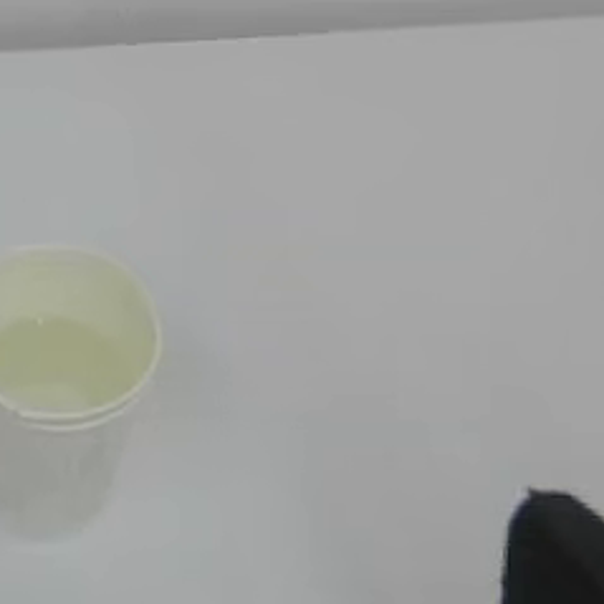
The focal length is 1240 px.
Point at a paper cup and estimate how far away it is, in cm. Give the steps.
Pixel: (56, 327)
Endpoints: (58, 248), (58, 531)
Size in pixels = 531 − 248 = 283 px
Actual size ≈ 9.9 cm
Depth = focal length × actual size / size in pixels = 1240 × 9.9 / 283 = 43.4 cm
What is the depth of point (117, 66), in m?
0.65
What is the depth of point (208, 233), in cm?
56.8
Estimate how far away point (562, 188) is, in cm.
62.7
